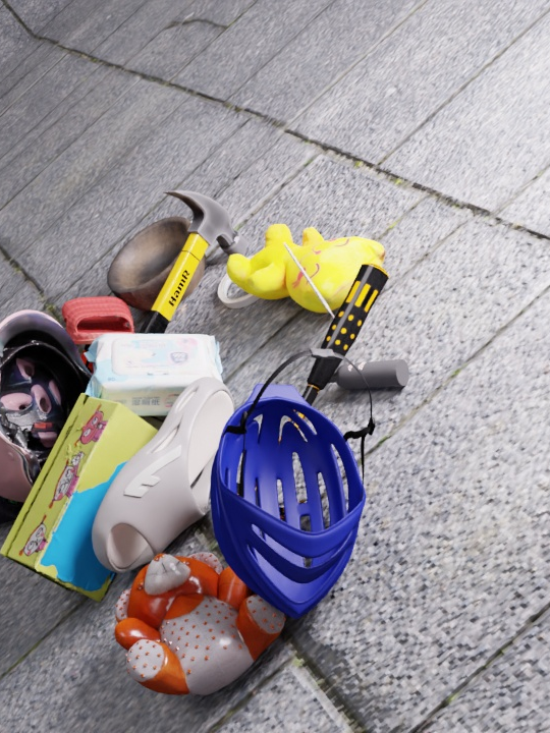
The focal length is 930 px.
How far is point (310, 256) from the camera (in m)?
1.166
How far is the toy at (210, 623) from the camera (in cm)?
95.2
